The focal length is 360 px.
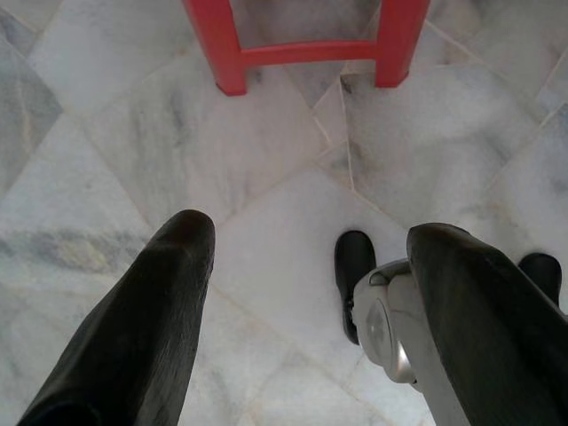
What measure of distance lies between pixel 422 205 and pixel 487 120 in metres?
0.19

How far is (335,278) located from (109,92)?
21.37 inches

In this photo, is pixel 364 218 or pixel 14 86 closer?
pixel 364 218

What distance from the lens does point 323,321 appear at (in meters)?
0.63

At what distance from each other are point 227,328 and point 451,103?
563 mm

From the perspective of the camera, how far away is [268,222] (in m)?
0.65

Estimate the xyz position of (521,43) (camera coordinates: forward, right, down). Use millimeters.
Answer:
(622, 408, -292)

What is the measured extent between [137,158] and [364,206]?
0.43m

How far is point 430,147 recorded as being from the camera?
629mm

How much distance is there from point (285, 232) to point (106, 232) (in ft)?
1.10

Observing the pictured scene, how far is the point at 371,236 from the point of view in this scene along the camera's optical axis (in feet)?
2.07

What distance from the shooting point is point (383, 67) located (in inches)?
22.08

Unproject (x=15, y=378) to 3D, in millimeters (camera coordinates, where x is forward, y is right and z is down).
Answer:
(692, -520, 322)

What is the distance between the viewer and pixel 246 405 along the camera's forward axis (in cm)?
64.5

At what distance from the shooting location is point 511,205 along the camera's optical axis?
61.8 cm

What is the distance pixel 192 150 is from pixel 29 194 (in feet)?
1.09

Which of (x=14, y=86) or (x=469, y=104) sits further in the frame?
(x=14, y=86)

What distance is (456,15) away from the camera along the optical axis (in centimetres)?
63.0

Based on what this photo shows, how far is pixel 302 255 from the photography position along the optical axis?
2.097 feet

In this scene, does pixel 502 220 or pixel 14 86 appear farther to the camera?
pixel 14 86

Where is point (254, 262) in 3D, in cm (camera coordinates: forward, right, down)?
(64.7, -5.7, 9.1)
